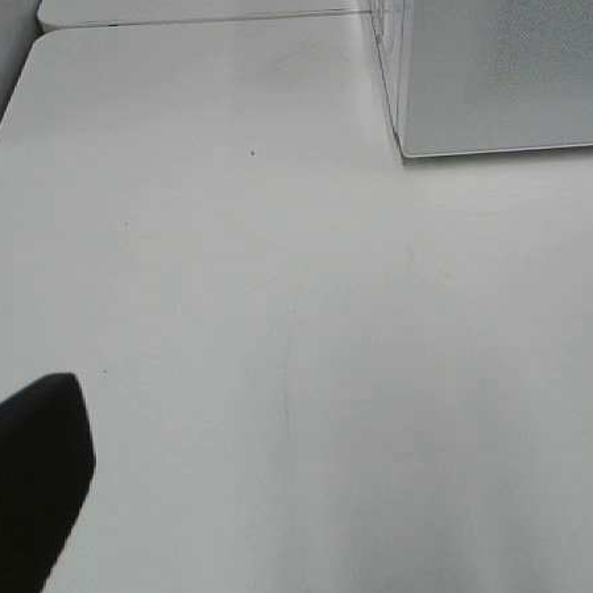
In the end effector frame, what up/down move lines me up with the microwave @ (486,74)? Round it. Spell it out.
Up: five centimetres.
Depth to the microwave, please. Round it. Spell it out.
Forty-seven centimetres.
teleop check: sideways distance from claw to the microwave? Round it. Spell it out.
Right: eleven centimetres.
